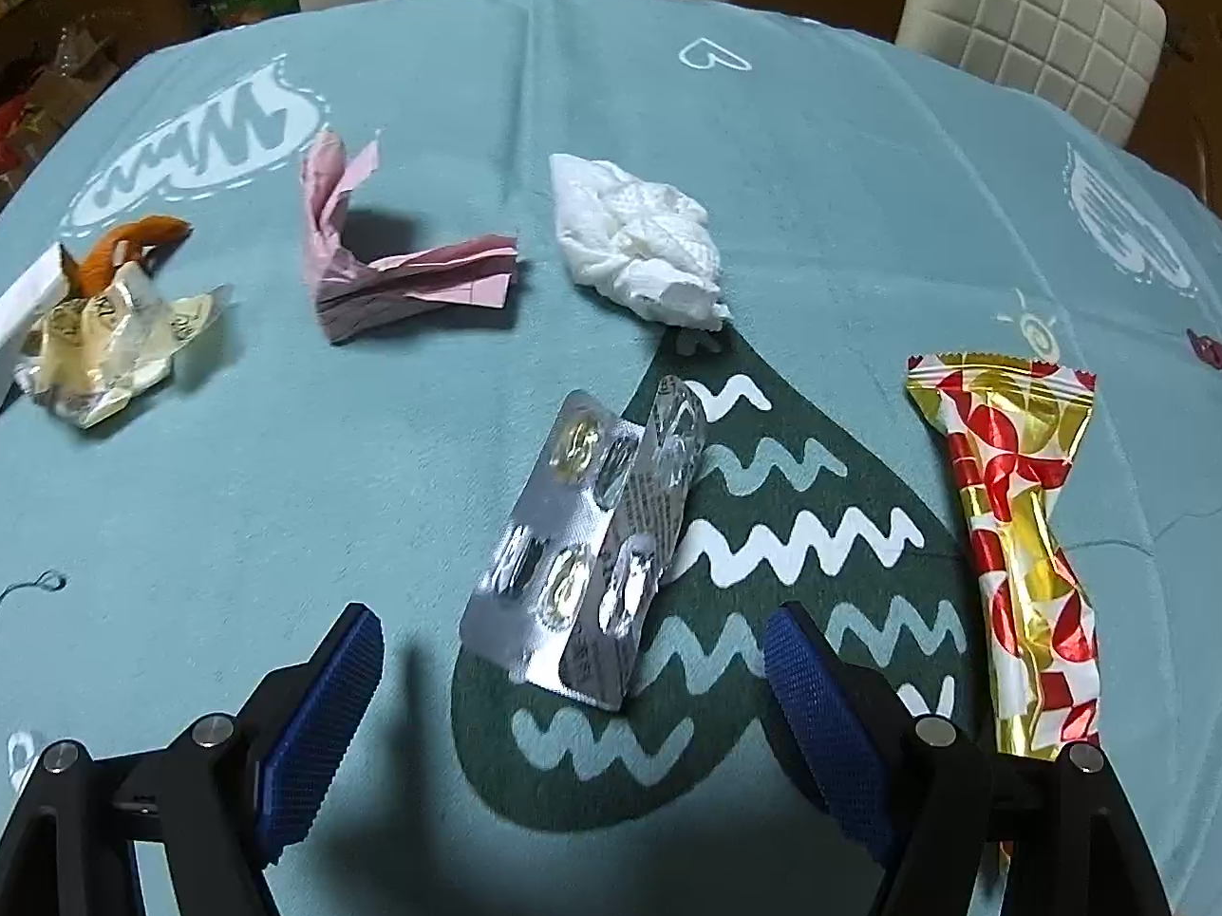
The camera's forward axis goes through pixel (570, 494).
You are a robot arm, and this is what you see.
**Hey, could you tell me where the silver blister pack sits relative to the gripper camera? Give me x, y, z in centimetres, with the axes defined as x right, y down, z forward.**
[-0.3, 2.9, 13.4]

